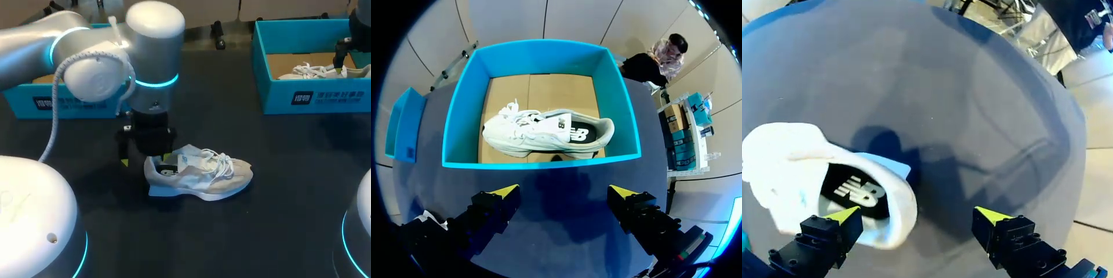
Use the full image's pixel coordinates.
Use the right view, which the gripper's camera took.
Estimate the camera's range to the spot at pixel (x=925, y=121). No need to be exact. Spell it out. Twenty-three centimetres
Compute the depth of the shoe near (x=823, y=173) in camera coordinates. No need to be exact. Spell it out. Eleven centimetres
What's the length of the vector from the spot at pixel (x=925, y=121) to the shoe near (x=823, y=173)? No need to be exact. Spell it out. Sixteen centimetres
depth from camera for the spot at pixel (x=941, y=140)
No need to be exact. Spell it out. Twenty-three centimetres
